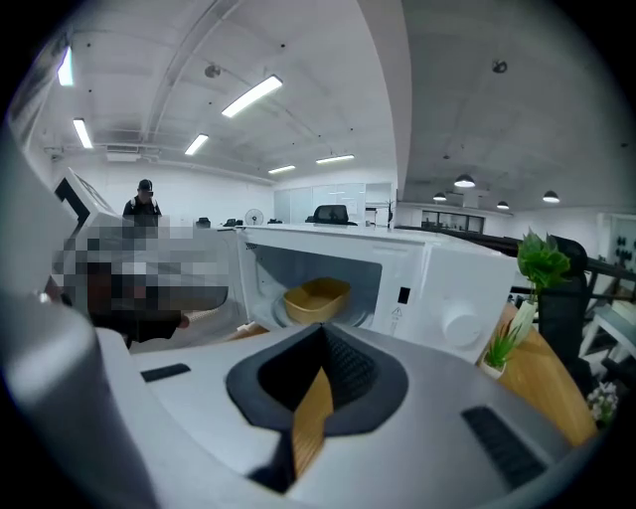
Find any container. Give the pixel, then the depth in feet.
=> [315, 298], 1.3 feet
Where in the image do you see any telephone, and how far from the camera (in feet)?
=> I don't see any telephone in this image.
